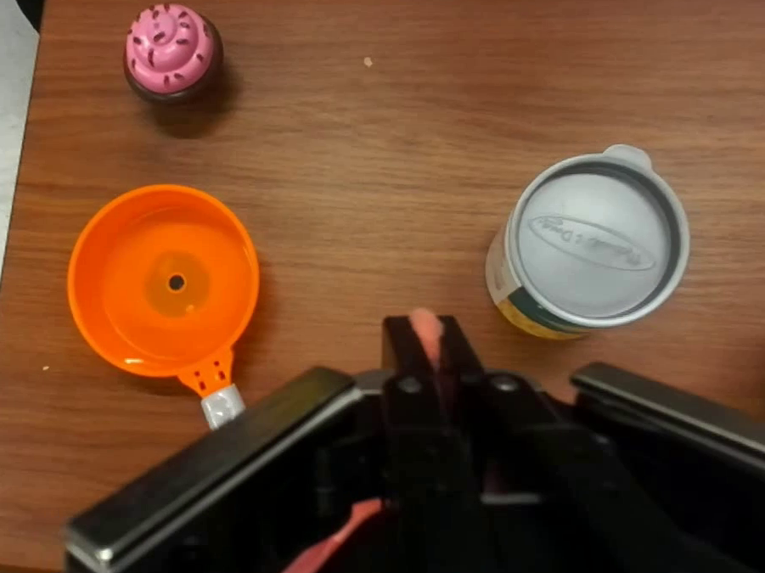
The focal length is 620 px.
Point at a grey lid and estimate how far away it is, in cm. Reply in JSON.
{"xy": [593, 244], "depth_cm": 24.3}
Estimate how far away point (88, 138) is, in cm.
33.8
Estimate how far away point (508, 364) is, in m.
0.292
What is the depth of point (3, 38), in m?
1.235
